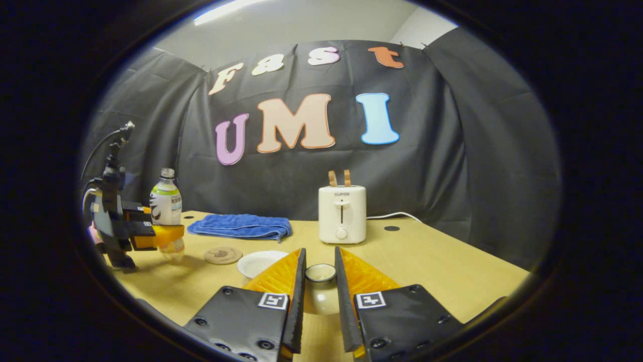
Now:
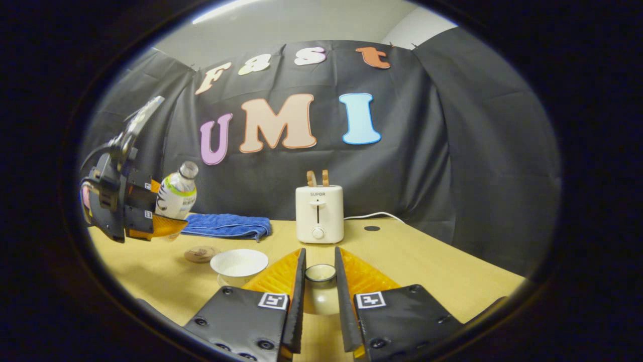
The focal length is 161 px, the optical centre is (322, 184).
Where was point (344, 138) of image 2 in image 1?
[363, 138]
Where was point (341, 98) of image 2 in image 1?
[358, 98]
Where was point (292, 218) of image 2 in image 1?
[313, 218]
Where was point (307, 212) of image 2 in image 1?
[331, 213]
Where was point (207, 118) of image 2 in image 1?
[222, 119]
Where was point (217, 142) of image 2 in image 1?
[233, 142]
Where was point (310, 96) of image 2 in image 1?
[327, 96]
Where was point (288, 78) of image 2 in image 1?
[303, 78]
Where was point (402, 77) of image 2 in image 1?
[416, 76]
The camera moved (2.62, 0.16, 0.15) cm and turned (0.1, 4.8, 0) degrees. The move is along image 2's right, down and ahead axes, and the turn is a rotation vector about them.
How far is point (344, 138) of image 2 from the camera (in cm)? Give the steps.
Match in image 1: (363, 138)
Lens distortion: too large to triangulate
Estimated depth ≈ 70.0 cm
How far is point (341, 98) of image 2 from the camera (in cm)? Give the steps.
Match in image 1: (358, 98)
Lens distortion: too large to triangulate
Estimated depth ≈ 70.1 cm
